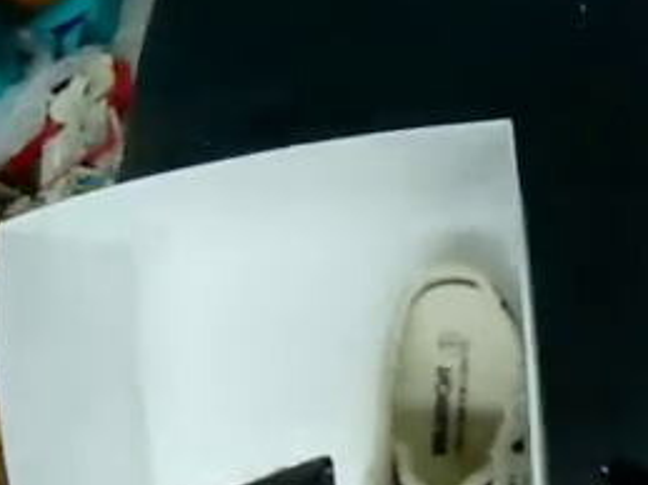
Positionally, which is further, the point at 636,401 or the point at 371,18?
the point at 371,18

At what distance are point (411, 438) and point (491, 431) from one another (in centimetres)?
4.5

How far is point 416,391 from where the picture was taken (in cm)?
28.4

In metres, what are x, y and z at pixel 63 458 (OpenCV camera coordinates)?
(-0.182, 0.134, 0.301)

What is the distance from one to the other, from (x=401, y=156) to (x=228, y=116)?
22.7 cm

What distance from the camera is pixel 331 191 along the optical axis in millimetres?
253

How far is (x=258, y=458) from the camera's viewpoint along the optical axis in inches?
13.55

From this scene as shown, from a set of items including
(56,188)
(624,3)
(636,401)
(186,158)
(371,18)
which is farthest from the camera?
(56,188)

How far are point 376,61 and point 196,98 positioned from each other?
15.0cm

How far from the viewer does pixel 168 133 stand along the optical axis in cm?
41.4

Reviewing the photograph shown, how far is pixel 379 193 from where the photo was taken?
25.9 centimetres

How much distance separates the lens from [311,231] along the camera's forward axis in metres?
0.345

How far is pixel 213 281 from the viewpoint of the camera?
1.229ft

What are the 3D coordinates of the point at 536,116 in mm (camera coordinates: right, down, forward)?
(129, -81, 304)

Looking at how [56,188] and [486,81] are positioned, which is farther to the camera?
[56,188]

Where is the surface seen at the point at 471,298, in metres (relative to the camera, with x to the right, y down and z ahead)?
(0.078, 0.030, 0.272)

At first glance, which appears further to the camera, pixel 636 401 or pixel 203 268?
pixel 203 268

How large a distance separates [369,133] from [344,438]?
19.8 cm

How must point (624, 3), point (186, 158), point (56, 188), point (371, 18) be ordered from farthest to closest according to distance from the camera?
point (56, 188) > point (186, 158) > point (371, 18) > point (624, 3)

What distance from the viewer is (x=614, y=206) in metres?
0.278

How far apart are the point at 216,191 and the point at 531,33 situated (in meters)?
0.226

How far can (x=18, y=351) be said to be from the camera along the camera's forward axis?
0.928ft

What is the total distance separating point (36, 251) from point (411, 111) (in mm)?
260
